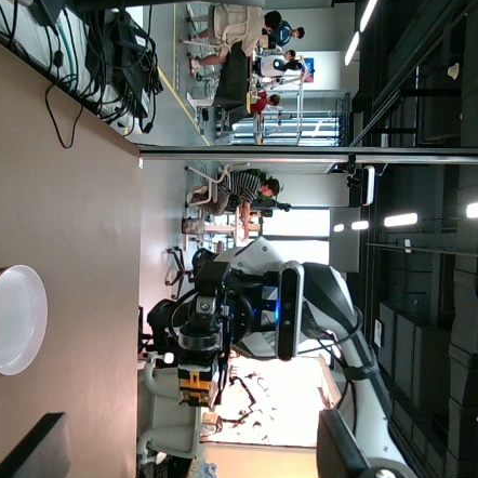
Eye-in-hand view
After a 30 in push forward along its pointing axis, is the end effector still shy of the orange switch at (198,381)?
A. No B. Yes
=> A. No
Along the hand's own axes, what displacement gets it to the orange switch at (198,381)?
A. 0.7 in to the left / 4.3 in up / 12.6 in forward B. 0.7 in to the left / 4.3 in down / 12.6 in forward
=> B. 0.7 in to the left / 4.3 in down / 12.6 in forward
